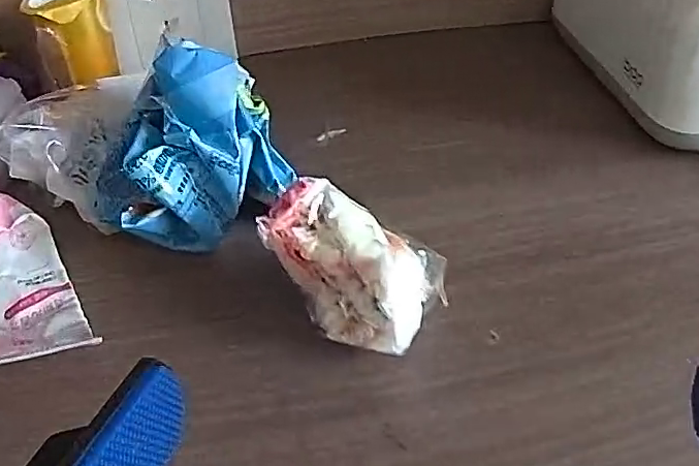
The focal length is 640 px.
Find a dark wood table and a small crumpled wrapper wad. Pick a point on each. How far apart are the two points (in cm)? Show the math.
Dark wood table: pixel (543, 442), depth ≈ 20.4 cm
Small crumpled wrapper wad: pixel (352, 272), depth ≈ 21.2 cm
Gap across the image ≈ 8.8 cm
Depth gap = 21.2 − 20.4 = 0.8 cm
Straight-line distance = √(gap across the image² + depth gap²) = √(8.8² + 0.8²) = 8.8 cm
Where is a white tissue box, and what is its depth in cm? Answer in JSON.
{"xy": [693, 55], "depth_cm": 29.0}
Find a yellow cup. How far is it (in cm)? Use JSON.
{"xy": [73, 34], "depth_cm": 29.5}
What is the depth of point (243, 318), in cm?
24.3
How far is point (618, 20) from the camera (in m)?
0.34
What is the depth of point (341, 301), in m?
0.21
